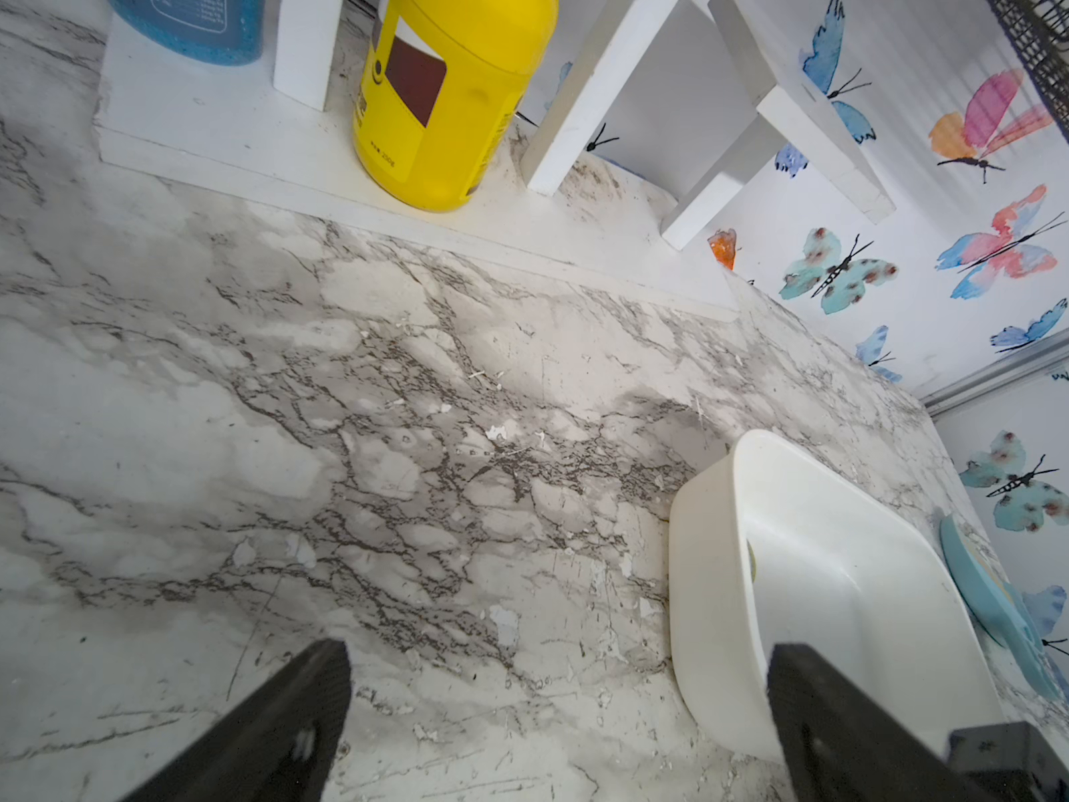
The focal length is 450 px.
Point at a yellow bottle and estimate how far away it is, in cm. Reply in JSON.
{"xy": [455, 54], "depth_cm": 19.3}
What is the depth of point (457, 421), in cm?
23.2
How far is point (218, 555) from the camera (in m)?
0.156
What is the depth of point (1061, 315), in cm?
62.2
